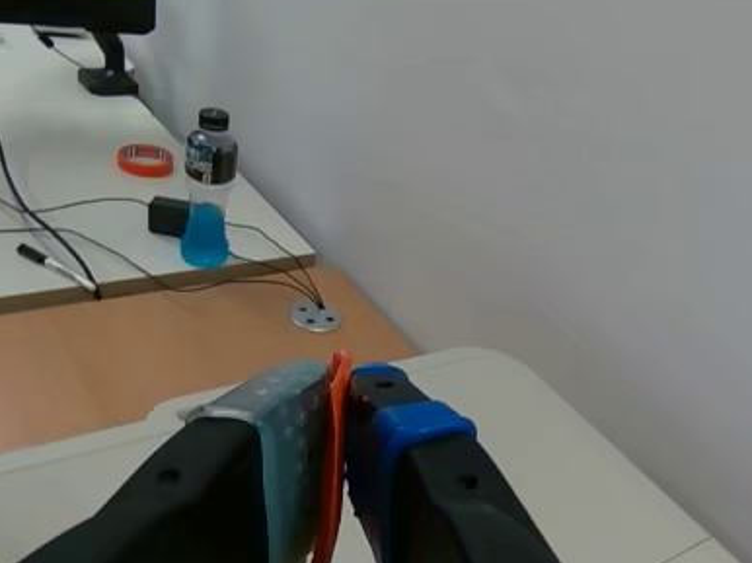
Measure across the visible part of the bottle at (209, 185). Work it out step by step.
Actual size: about 22.5 cm
Edge pixels: (206, 268), (213, 108)
Apparent size = sqrt((213 - 206)^2 + (268 - 108)^2) = 160 px
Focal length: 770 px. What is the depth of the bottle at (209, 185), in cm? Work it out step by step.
Distance from the camera = focal length * actual size / apparent size = 770 * 22.5 / 160 = 108.3 cm
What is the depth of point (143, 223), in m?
1.154
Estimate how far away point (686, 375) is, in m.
0.731
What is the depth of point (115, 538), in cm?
7.6
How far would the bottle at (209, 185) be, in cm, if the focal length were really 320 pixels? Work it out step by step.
Distance from the camera = focal length * actual size / apparent size = 320 * 22.5 / 160 = 45.0 cm
